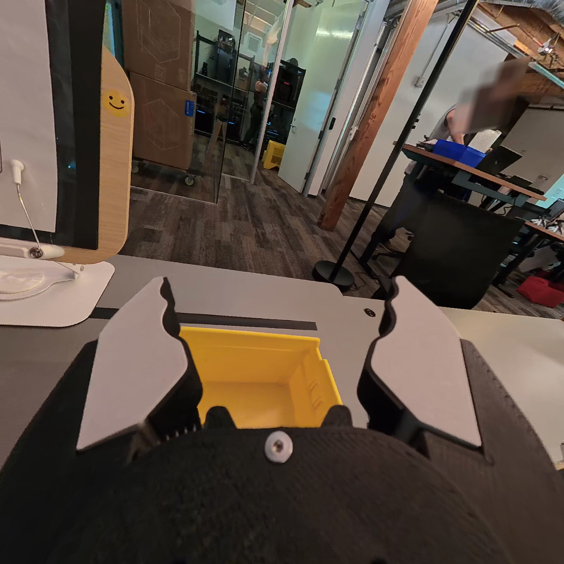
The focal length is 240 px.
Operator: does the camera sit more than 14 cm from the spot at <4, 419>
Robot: yes
